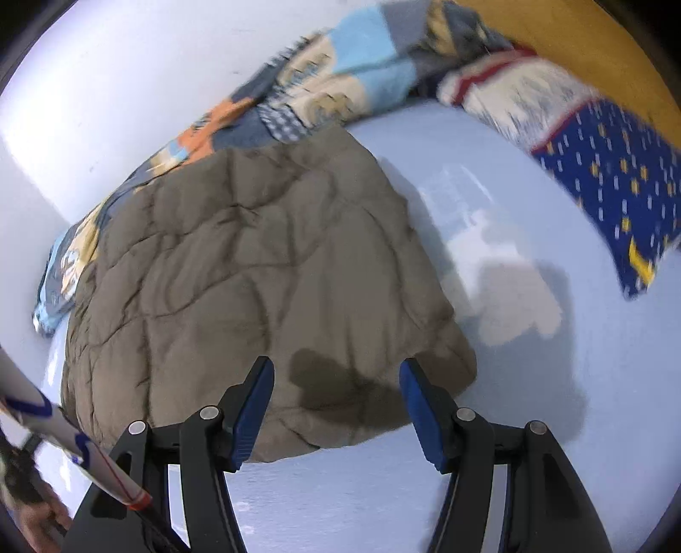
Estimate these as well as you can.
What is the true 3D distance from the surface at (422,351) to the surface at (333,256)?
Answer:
Around 7.8 cm, point to point.
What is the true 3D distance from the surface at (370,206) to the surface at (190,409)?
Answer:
Around 17.9 cm, point to point.
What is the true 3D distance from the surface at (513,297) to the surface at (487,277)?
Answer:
Around 3.0 cm, point to point.
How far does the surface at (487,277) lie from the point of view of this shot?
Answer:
Estimated at 20.0 cm.
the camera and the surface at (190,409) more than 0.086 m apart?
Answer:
Yes.
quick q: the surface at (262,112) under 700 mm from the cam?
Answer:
Yes.
